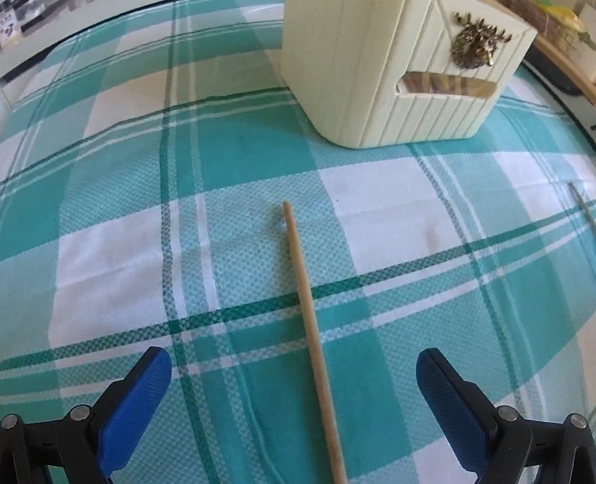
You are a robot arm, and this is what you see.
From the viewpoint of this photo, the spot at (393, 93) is 152 mm away.
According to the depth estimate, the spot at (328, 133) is 191 mm from the camera.
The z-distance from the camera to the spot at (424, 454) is 110 mm.
